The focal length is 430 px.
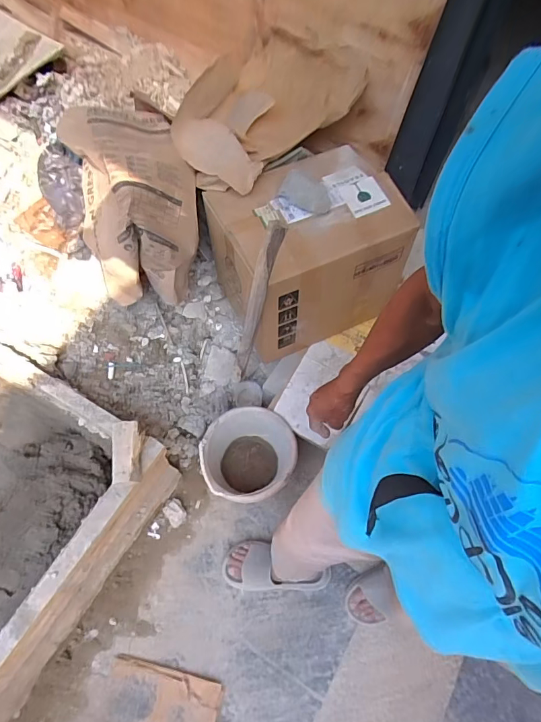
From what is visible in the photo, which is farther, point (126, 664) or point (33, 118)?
point (33, 118)

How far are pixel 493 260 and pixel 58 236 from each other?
124.0cm

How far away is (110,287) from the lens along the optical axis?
117.1 centimetres

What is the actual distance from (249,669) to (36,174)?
1.403 m

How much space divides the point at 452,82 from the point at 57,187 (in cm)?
111.3

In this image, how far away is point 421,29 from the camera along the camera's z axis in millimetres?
1051

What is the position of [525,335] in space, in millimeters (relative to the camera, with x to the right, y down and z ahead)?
(127, -13, 213)

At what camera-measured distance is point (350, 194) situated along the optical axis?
3.486 ft

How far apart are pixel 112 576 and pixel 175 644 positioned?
234 millimetres

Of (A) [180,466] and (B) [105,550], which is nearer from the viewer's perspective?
(B) [105,550]

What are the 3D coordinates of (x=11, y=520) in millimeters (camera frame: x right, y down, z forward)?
(-615, 377, 1019)

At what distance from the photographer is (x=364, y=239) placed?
1027 mm

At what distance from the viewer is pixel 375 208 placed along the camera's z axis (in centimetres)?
105.7

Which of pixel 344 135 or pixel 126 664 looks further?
pixel 344 135

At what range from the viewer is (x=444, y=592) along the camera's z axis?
42.3 centimetres

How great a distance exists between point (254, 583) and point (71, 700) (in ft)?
1.601

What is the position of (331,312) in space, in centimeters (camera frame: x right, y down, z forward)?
(16.9, -13.5, 119.1)

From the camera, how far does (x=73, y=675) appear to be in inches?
40.46

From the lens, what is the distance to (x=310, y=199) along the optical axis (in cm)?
103.7

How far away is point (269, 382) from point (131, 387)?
401mm

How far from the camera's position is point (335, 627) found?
108.6 cm
